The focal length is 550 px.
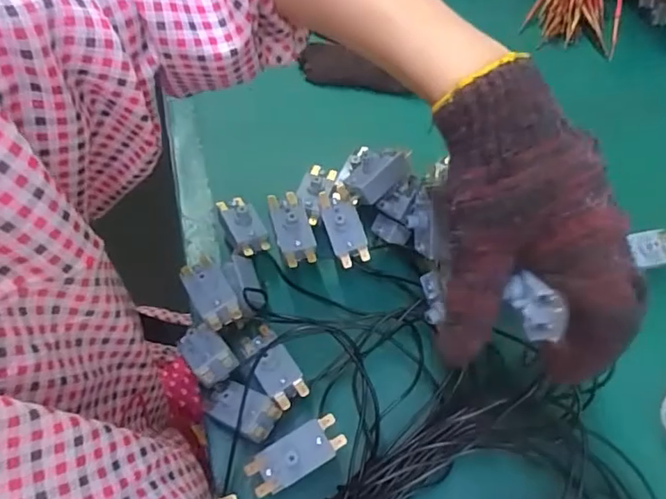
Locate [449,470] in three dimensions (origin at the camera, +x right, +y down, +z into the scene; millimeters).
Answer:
(80, 150, 370)

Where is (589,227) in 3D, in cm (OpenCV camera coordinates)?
(11.1, -0.9, 23.2)

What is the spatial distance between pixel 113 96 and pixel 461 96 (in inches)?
6.49

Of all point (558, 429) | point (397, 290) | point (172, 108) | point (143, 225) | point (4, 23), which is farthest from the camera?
point (143, 225)

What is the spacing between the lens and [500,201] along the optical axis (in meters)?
0.24

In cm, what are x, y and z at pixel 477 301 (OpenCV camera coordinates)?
(6.7, 2.4, 25.0)

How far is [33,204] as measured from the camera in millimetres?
219

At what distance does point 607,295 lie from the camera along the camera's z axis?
0.22 m

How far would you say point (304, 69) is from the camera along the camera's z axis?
0.58 m

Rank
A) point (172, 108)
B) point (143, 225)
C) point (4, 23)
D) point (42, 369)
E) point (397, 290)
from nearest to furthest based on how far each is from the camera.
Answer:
point (4, 23) → point (42, 369) → point (397, 290) → point (172, 108) → point (143, 225)

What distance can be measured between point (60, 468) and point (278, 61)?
242 millimetres

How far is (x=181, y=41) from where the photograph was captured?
0.898 ft

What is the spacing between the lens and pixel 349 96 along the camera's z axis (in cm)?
57.6

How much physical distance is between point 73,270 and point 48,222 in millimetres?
28

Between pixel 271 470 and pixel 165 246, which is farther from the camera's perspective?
pixel 165 246

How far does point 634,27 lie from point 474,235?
499 millimetres

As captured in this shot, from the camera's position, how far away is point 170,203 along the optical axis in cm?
63.6

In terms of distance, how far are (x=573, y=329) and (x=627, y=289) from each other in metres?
0.03

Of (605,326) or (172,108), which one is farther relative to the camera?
(172,108)

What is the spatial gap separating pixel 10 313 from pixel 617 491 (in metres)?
0.36

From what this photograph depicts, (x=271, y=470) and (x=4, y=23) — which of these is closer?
(x=4, y=23)

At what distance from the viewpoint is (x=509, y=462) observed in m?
0.37

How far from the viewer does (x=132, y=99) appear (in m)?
0.27
